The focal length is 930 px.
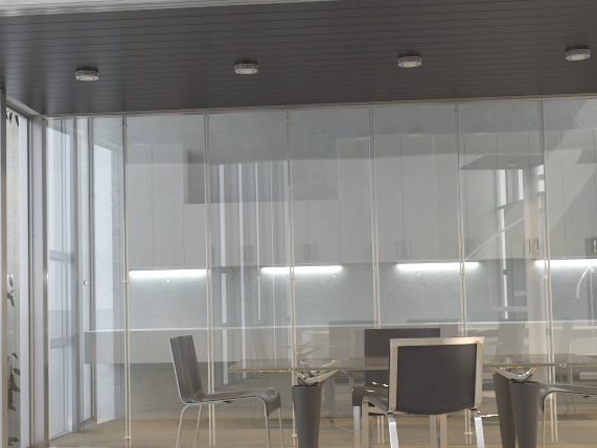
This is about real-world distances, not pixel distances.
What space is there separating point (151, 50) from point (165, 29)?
448 millimetres

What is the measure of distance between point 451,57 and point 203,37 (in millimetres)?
1681

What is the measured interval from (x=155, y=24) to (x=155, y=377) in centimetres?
320

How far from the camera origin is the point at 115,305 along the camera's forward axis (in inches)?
290

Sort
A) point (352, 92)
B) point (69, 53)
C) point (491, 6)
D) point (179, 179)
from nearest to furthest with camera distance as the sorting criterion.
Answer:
point (491, 6) < point (69, 53) < point (352, 92) < point (179, 179)

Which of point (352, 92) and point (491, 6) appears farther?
point (352, 92)

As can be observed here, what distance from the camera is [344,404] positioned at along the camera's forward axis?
725 centimetres

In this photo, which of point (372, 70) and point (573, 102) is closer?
point (372, 70)

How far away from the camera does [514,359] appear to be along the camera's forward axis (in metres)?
5.81

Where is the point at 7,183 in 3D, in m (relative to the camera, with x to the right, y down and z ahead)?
(-2.22, -0.31, 7.03)

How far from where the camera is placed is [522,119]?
738cm

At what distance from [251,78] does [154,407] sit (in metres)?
2.73

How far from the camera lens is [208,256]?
24.4ft

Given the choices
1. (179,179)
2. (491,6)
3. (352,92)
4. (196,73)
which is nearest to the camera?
(491,6)

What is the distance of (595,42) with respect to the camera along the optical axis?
19.1ft

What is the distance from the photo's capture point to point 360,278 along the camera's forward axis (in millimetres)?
7342

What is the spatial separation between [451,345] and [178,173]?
318cm

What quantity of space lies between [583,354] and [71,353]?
4032 millimetres

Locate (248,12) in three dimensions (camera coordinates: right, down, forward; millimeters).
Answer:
(-271, -1140, 5002)

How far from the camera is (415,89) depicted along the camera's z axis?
22.9 feet

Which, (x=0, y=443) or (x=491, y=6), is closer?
(x=491, y=6)

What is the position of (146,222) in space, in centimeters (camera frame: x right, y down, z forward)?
(-122, -1, 743)

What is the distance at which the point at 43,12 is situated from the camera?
484 centimetres
